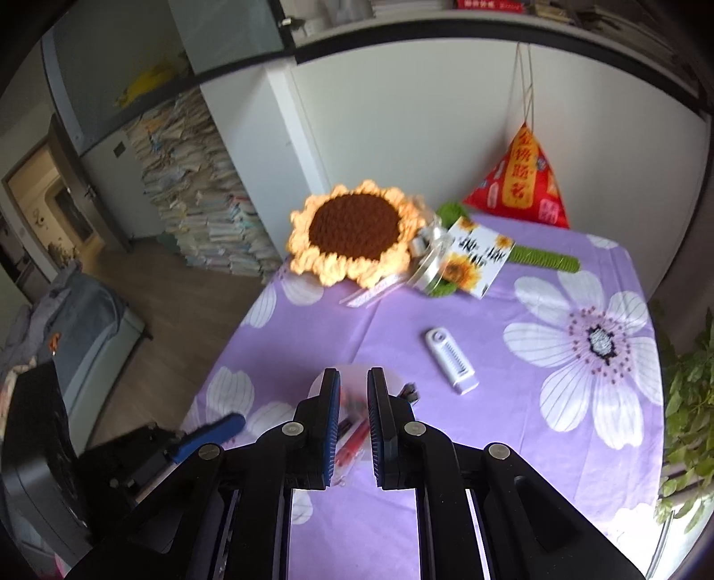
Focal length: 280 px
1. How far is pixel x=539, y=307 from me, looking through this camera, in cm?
28.4 centimeters
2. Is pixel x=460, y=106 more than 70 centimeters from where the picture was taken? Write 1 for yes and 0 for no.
0
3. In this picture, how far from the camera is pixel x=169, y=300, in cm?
139.0 centimeters
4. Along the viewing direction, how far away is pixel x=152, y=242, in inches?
83.7 inches
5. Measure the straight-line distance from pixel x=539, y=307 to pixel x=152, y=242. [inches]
116.1 inches
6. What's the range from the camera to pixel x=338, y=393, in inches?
4.1 inches
